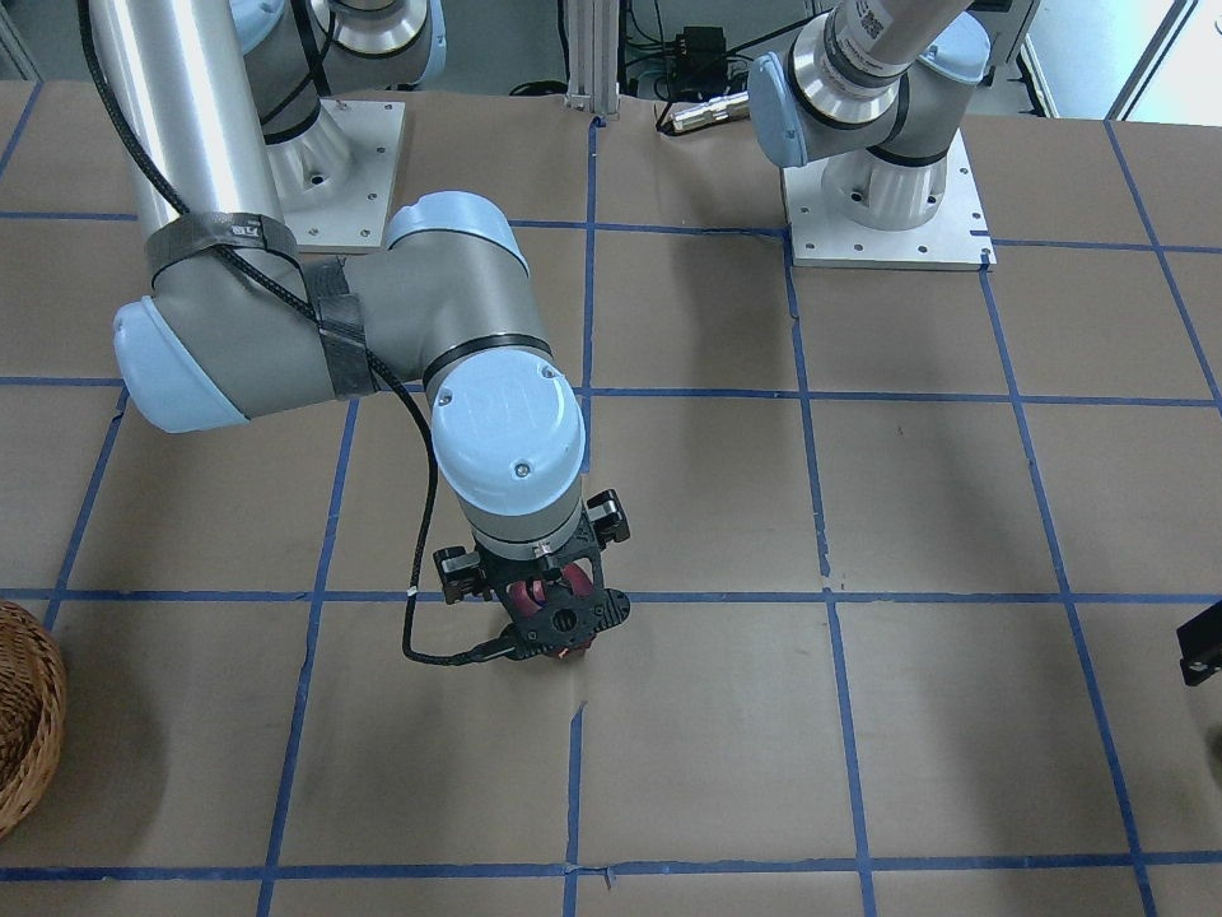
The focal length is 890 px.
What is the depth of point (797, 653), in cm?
83.4
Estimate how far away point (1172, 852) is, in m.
0.766
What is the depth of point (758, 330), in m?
1.028
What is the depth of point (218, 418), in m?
0.487
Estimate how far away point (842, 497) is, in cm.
92.0
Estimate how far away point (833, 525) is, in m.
0.904
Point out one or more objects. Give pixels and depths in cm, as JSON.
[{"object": "black power adapter box", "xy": [695, 61], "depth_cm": 223.9}, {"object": "aluminium frame post", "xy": [592, 71], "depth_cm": 114.5}]
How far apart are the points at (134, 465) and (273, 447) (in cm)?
13.7
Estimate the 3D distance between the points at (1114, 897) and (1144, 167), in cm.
93.2
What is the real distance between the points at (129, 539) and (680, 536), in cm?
53.8
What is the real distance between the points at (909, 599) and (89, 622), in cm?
77.2
